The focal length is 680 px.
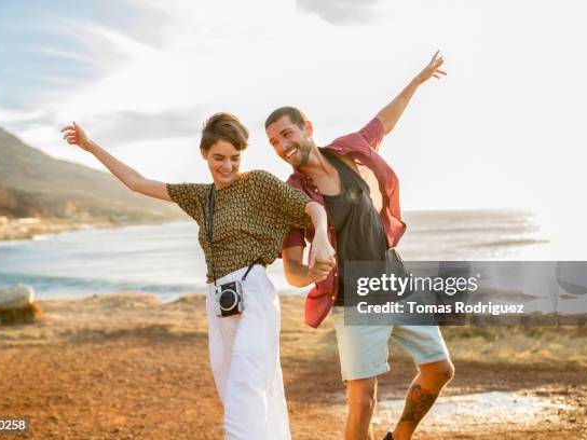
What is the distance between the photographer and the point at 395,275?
376cm

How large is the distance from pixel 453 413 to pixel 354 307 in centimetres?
275

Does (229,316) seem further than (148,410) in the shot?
No

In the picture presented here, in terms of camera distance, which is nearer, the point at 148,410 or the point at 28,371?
the point at 148,410

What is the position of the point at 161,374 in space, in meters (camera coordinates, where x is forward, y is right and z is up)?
(8.25, -1.60, -1.88)

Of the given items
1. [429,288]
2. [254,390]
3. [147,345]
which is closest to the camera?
[254,390]

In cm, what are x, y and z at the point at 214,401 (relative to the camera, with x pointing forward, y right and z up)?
(688, -80, -184)

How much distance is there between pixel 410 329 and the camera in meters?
3.77

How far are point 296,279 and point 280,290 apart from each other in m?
22.2

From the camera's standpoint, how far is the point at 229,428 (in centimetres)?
307

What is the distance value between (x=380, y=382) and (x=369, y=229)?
4.19 meters

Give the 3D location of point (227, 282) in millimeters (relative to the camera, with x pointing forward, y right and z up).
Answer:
(3227, -314, -294)

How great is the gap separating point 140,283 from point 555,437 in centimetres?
3190

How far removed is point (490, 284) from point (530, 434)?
50.6ft

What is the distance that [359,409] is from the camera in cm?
364

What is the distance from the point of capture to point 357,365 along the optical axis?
3680 mm

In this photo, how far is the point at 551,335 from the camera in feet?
30.3

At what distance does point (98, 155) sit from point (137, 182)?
13.4 inches

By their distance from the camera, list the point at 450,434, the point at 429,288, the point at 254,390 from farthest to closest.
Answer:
the point at 450,434
the point at 429,288
the point at 254,390

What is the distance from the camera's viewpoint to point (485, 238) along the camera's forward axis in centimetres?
6122

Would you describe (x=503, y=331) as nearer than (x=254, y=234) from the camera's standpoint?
No

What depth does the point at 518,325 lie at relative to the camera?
985cm

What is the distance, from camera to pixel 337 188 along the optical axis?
3769 mm
